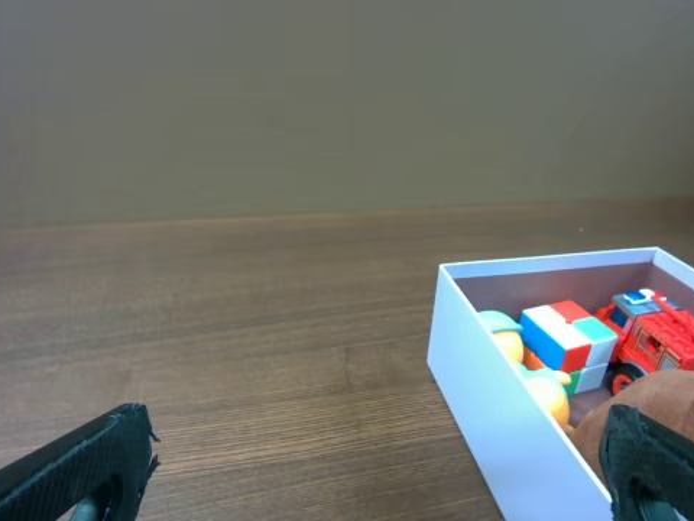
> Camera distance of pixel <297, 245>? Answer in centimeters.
54.6 cm
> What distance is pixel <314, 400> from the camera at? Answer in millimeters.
338 mm
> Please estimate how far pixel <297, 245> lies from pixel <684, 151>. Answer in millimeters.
619 mm
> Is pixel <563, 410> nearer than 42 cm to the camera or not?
yes
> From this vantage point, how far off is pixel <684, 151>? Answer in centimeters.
69.0 cm
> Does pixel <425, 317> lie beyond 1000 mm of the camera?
no
